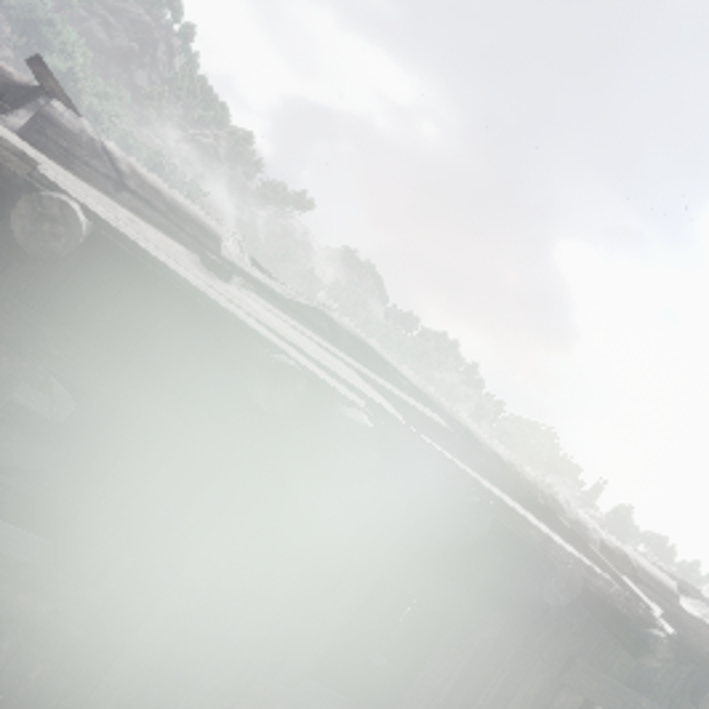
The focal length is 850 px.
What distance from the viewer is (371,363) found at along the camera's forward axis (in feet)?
17.1

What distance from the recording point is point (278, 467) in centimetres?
516

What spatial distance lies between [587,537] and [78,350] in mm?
3605

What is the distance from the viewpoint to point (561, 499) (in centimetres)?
598

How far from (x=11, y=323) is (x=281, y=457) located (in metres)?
1.56

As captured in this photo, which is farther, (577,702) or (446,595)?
(577,702)

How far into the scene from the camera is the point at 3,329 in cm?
454

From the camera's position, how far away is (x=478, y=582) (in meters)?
5.76

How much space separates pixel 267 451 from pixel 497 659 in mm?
2337

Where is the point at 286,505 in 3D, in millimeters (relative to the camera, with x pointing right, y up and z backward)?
(-380, -933, -5207)

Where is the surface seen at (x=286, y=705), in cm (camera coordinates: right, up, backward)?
(-41, -222, -528)

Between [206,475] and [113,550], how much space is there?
633mm

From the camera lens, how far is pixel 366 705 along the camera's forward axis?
5.87 meters

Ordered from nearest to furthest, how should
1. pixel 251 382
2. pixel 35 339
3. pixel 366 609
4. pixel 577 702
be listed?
pixel 251 382, pixel 35 339, pixel 577 702, pixel 366 609

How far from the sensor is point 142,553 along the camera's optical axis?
497cm

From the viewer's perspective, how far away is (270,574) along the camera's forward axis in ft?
17.2

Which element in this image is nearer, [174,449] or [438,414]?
[174,449]

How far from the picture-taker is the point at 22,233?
343 cm

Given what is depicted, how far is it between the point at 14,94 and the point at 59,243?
11.4ft

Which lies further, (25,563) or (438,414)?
(438,414)

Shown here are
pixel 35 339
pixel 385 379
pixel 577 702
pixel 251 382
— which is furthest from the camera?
pixel 577 702

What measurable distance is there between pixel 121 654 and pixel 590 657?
338 cm

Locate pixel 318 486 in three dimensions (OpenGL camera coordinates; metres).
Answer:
(-0.19, -0.83, -5.26)
